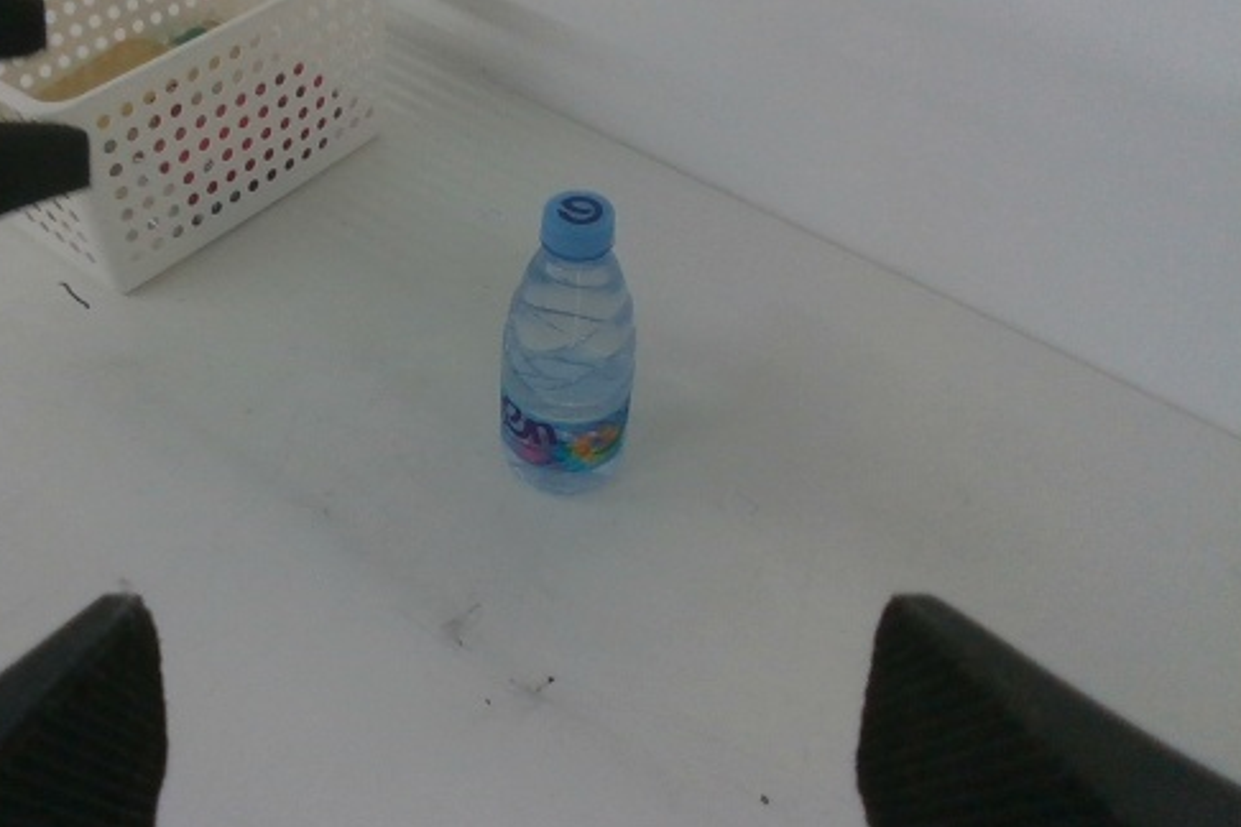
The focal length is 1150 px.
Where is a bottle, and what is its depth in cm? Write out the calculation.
Pixel: (568, 333)
Edge pixels: (503, 337), (633, 345)
Apparent size = sqrt((633 - 503)^2 + (345 - 337)^2) = 130 px
Actual size ≈ 6.0 cm
Depth = focal length * actual size / apparent size = 1150 * 6.0 / 130 = 53.1 cm
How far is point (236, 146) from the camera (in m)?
0.70
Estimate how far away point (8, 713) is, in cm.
9.0
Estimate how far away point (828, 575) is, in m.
0.57
